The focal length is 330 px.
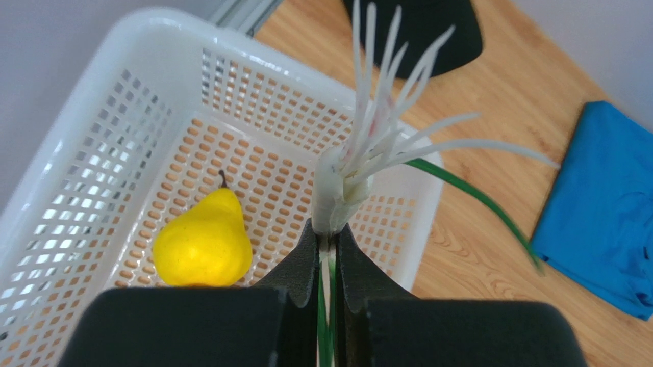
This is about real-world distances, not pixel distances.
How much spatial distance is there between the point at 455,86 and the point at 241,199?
287 mm

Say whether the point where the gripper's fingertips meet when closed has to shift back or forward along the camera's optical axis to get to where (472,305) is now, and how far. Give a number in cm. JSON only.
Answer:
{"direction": "back", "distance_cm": 11.6}

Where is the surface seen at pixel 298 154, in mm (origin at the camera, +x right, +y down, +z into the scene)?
(-34, -33, 340)

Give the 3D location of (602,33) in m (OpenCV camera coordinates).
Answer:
(0.339, -0.191, 0.409)

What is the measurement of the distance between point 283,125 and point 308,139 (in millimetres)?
27

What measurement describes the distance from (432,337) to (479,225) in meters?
0.414

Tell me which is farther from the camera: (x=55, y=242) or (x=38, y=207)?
(x=55, y=242)

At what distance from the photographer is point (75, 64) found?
0.749 ft

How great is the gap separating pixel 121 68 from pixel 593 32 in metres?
0.522

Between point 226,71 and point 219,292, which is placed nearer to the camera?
point 219,292

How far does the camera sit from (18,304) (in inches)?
9.02

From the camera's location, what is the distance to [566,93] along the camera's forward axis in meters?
0.452

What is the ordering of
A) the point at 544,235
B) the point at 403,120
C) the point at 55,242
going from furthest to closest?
the point at 544,235 → the point at 403,120 → the point at 55,242

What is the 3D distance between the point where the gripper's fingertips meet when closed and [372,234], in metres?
0.162

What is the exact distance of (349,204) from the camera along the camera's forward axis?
105 mm

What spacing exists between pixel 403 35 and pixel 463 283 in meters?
0.299

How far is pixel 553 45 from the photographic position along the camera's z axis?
450 mm

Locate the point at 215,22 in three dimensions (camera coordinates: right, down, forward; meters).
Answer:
(-0.118, -0.169, 0.337)

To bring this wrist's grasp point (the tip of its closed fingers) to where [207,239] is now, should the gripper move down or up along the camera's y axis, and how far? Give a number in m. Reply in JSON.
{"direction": "down", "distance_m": 0.022}

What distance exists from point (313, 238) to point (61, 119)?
0.623 ft

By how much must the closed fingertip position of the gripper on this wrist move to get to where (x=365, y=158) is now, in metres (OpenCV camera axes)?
(0.011, -0.027, -0.053)

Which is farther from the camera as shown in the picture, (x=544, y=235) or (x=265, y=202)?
(x=544, y=235)

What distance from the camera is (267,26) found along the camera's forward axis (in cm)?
34.8

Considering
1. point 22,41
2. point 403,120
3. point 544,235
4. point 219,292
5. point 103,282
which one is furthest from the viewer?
point 544,235

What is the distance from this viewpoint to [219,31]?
0.234 meters

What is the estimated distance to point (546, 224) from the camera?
0.418 metres

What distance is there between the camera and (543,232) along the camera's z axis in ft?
1.366
